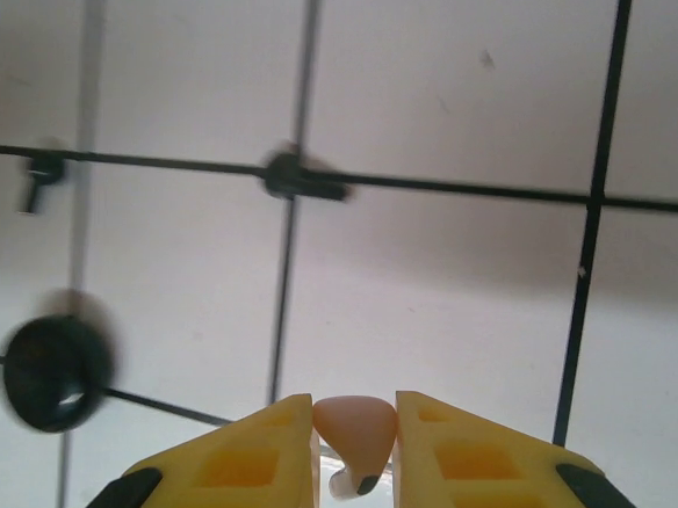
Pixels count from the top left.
From the lens, the spot at pixel (657, 362) is about 13 centimeters away.
Measured from the camera, the pale pink earbud near (353, 428) is 8 centimeters away.
The spot at pixel (29, 109) sits 21 centimeters from the camera.
